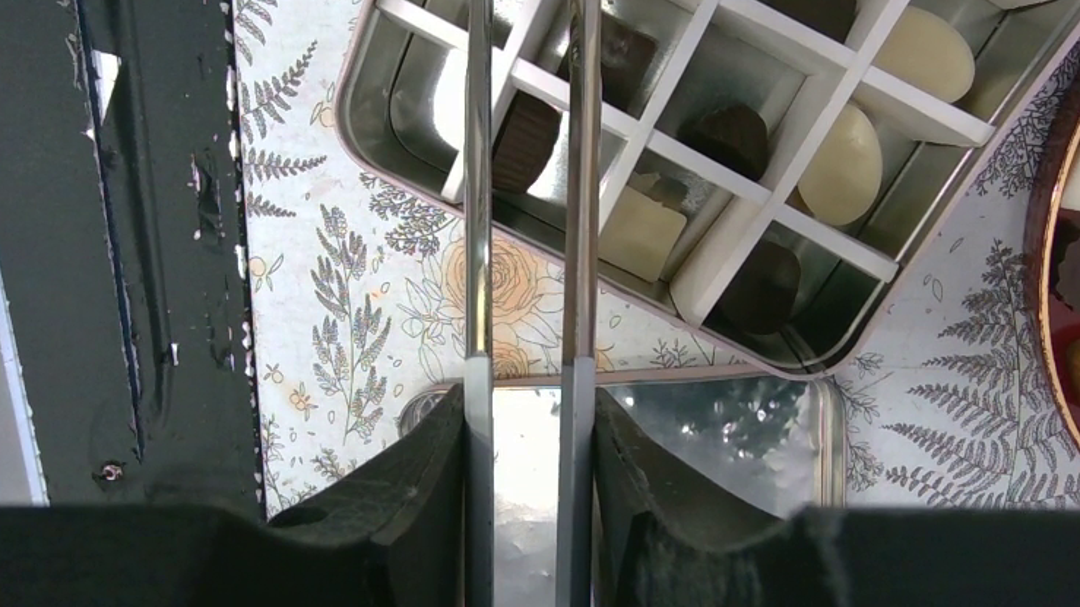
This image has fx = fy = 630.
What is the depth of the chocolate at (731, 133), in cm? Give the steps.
Real span ≈ 2.5 cm
Endpoints: (701, 117), (768, 153)
Apparent span = sqrt((768 - 701)^2 + (153 - 117)^2) = 76 px
Depth = focal length * real span / apparent span = 630 * 2.5 / 76 = 20.7 cm
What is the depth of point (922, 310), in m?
0.244
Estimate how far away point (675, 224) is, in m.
0.224
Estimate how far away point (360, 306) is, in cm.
27.3
